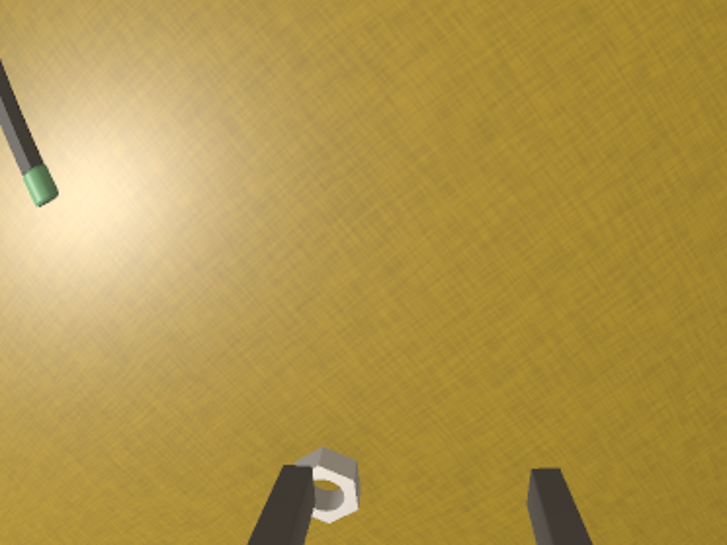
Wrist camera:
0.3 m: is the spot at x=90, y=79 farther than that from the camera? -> no
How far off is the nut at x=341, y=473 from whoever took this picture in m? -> 0.212 m
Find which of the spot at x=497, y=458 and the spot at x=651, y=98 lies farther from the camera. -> the spot at x=497, y=458
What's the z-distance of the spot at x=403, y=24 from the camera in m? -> 0.175 m
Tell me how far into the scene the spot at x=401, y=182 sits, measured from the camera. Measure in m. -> 0.191 m
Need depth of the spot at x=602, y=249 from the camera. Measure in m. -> 0.191 m
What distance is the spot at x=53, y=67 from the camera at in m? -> 0.189 m
